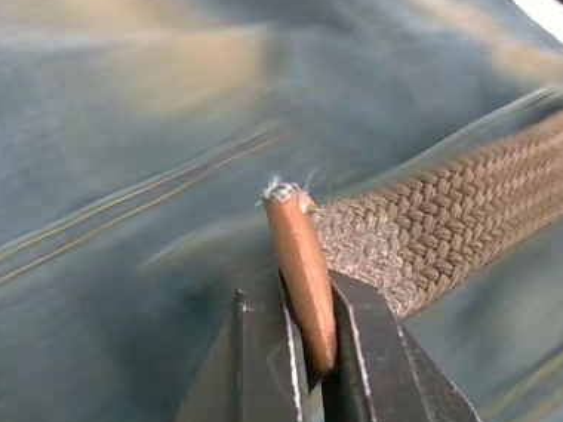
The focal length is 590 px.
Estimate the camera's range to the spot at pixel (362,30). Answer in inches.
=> 12.0 inches
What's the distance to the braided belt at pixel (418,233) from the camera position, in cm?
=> 14.1 centimetres
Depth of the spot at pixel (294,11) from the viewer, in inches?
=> 11.4 inches
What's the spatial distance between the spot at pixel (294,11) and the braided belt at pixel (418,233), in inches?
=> 7.2 inches
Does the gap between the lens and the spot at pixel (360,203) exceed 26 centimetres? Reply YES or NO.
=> NO
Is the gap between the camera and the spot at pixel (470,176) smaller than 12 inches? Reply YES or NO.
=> YES
